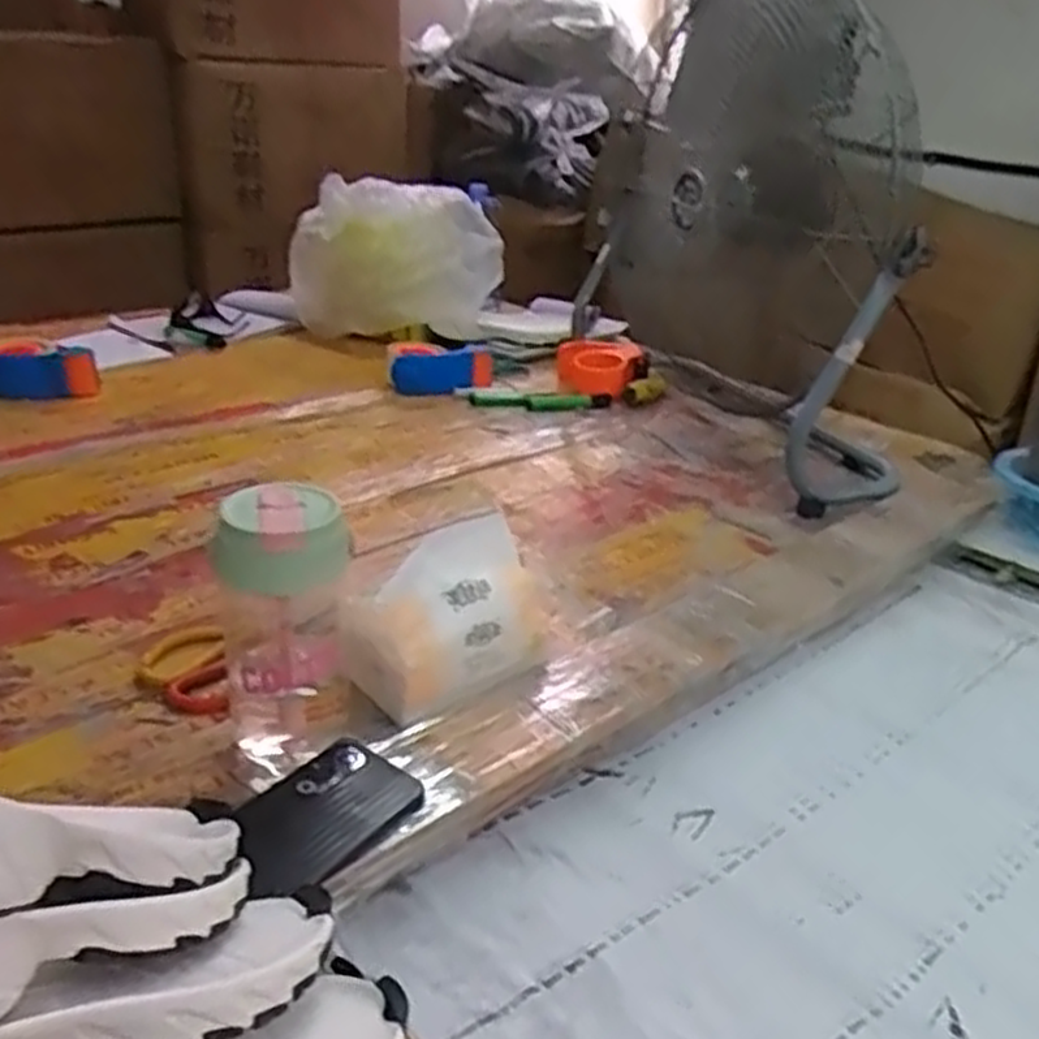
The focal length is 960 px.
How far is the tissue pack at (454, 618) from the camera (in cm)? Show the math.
Endpoints: (345, 670), (532, 577)
True size ≈ 16.0 cm
Apparent size = √((532 − 345)² + (670 − 577)²) = 209 px
Distance from the camera = focal length × true size / apparent size = 960 × 16.0 / 209 = 73.5 cm
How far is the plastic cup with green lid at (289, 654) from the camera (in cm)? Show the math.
Endpoints: (263, 482), (263, 790)
True size ≈ 21.3 cm
Apparent size = 790 − 482 = 308 px
Distance from the camera = focal length × true size / apparent size = 960 × 21.3 / 308 = 66.4 cm
